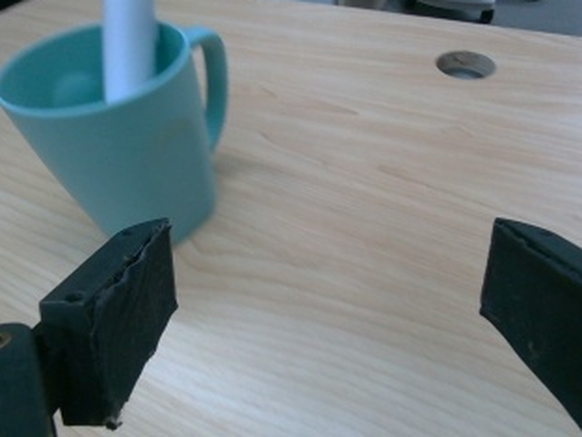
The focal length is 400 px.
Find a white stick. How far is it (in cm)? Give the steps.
Pixel: (138, 38)
Opposite edges: (103, 46), (155, 46)
Size in pixels = 155 - 103 = 52 px
Real size ≈ 2.4 cm
Depth = focal length * real size / size in pixels = 400 * 2.4 / 52 = 18.5 cm
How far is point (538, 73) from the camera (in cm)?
33.4
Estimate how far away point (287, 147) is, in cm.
28.9
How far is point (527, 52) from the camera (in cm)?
35.8
